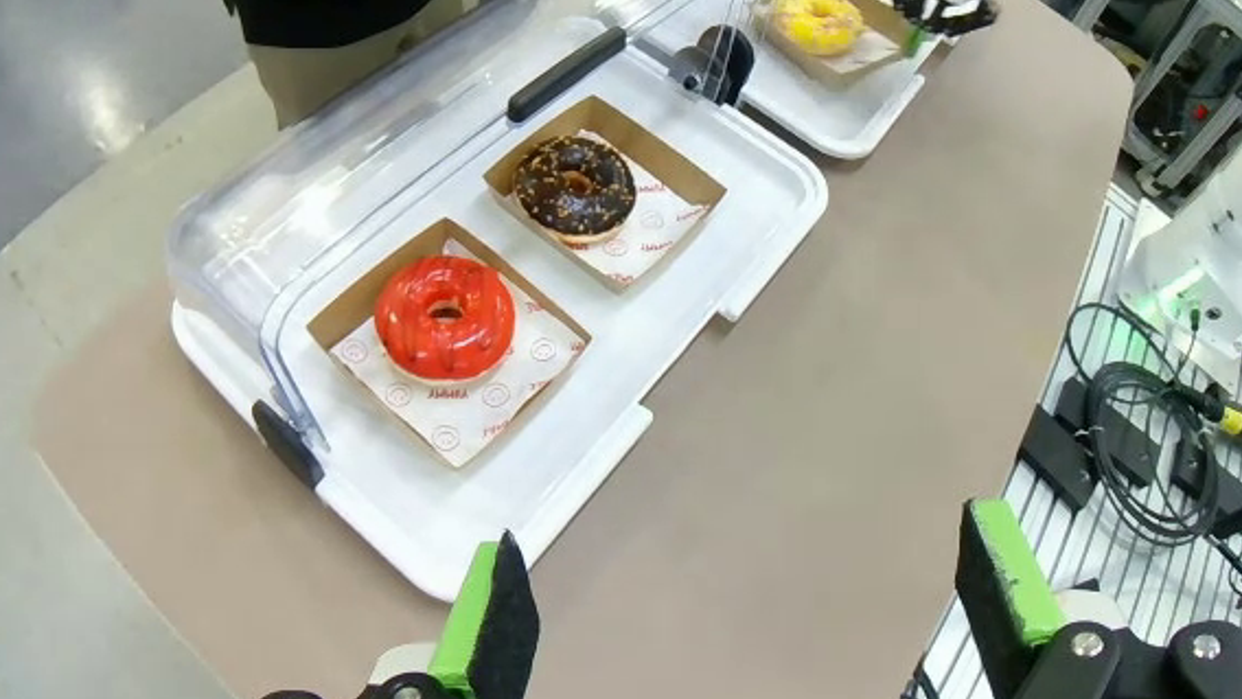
Suppose the frame were flipped horizontally; would the red donut at x=445, y=314 then be rightward of the yellow sprinkled donut at x=820, y=20? Answer: Yes.
If you stood where the camera is, facing the same way, which way, right or left, would you turn your head to look straight at the yellow sprinkled donut at x=820, y=20? Answer: Right.
Which vertical edge of the frame is the closest one to the white display tray at x=421, y=511, left or right? Answer: Left.
If the image is split into two equal columns numbered 0 and 1 from the right, which holds the white display tray at x=421, y=511, column 1 or column 0? Answer: Column 1.
